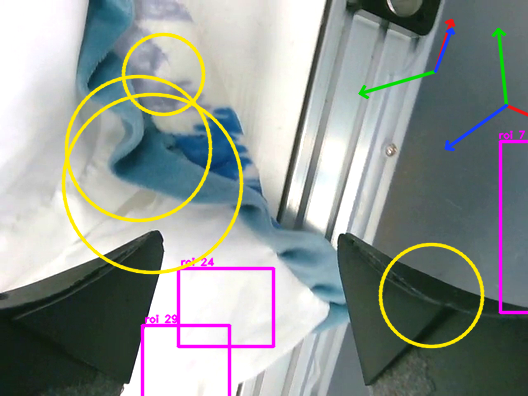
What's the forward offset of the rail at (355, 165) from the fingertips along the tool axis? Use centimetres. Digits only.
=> 9.7
